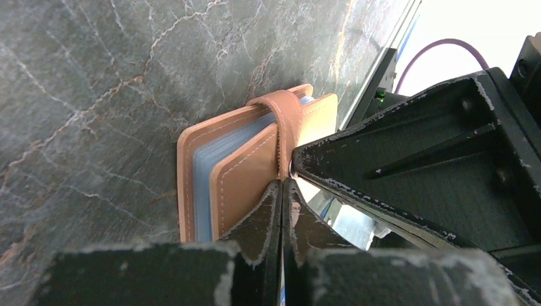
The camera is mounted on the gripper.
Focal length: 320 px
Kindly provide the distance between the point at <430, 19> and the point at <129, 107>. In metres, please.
Roughly 0.596 m in a straight line.
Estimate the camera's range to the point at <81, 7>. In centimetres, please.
It's about 7.4 cm away.
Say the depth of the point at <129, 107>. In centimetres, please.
Somewhere near 9.3 cm.
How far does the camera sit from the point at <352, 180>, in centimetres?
Somewhere near 12.7 cm.
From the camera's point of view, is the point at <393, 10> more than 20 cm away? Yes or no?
Yes
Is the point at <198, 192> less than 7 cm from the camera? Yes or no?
No
